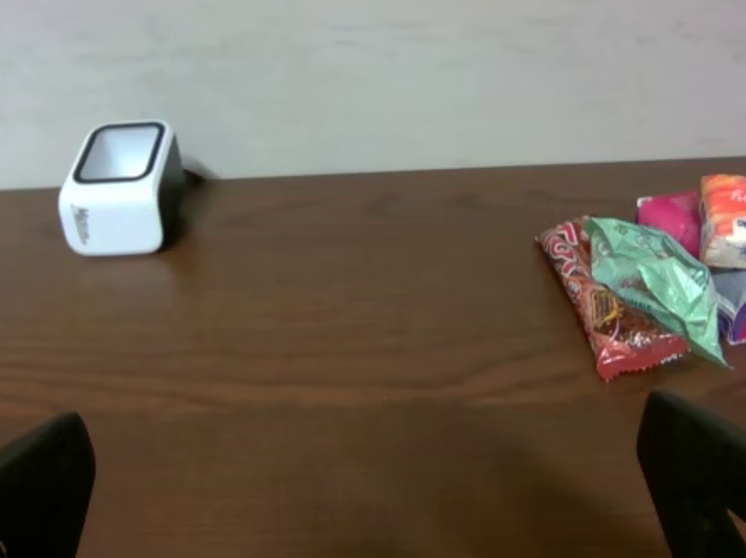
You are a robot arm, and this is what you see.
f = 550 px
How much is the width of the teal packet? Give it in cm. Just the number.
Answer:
4.8
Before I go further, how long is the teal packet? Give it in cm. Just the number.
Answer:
10.5
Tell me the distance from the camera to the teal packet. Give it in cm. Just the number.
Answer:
34.7
